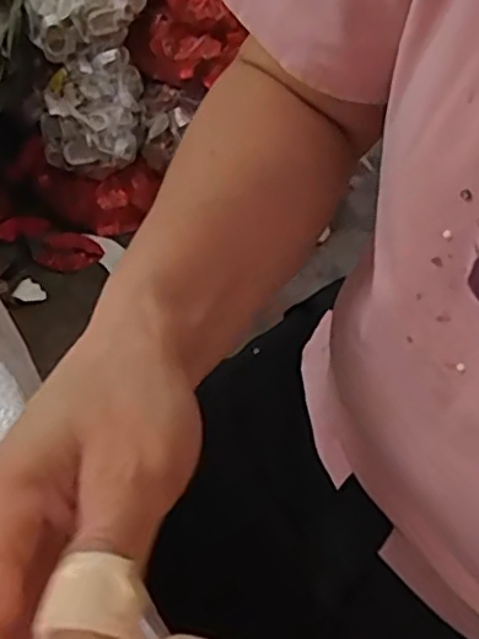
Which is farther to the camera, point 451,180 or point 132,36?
point 132,36

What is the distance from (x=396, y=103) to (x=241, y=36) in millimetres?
1016

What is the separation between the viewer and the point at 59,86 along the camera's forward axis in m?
1.209

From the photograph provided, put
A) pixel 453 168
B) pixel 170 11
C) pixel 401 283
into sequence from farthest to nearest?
1. pixel 170 11
2. pixel 401 283
3. pixel 453 168

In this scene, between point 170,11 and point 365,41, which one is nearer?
point 365,41

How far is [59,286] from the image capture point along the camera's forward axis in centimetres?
124.8

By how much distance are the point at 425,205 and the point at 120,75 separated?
1.107 meters

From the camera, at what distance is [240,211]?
286 mm

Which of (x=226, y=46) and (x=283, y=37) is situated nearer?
(x=283, y=37)

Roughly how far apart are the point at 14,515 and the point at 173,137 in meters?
1.151

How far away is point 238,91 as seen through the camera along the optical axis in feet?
1.062

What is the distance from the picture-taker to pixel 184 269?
0.255 metres

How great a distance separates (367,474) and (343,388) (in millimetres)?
40

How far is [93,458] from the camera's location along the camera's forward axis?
0.188m

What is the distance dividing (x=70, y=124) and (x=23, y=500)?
112.0 centimetres

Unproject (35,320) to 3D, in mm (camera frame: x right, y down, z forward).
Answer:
(-354, 1, 1251)

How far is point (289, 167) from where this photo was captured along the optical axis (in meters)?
0.308

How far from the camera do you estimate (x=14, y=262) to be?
1.305 metres

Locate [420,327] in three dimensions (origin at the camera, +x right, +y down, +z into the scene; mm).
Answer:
(66, 2, 274)

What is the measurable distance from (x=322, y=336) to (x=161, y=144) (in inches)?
35.35

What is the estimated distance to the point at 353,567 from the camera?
360 millimetres

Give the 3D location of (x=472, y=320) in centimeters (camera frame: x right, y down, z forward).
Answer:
(7.9, 0.0, 25.9)

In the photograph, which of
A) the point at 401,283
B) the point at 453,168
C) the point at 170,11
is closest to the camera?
the point at 453,168
